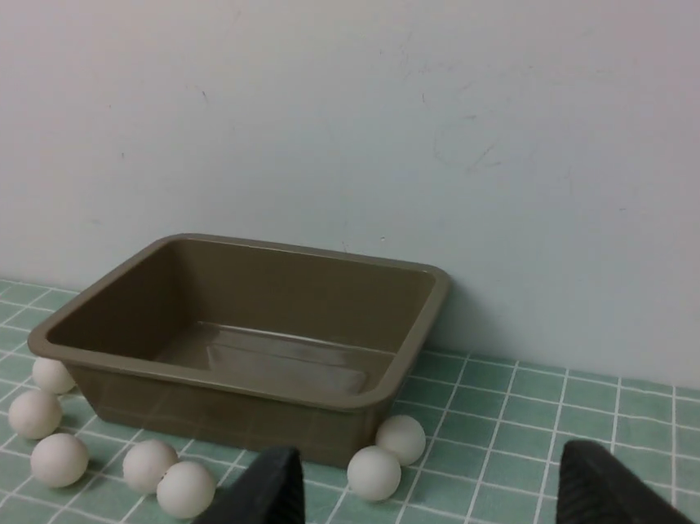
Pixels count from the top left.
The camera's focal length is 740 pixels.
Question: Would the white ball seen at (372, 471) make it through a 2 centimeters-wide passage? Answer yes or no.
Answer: no

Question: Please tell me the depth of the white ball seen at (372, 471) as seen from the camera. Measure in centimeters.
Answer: 55.4

